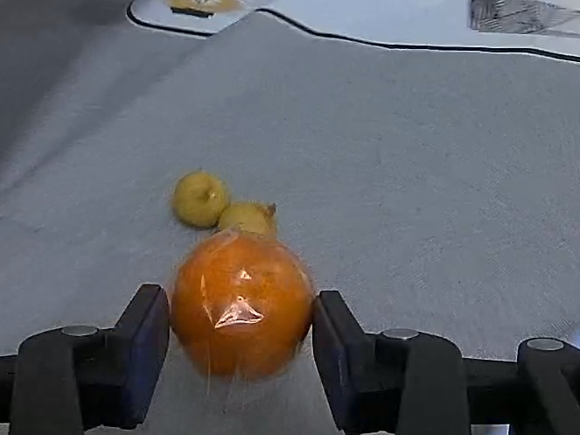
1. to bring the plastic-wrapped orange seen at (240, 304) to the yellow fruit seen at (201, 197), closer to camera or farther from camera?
Farther.
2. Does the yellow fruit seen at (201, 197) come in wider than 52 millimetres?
No.
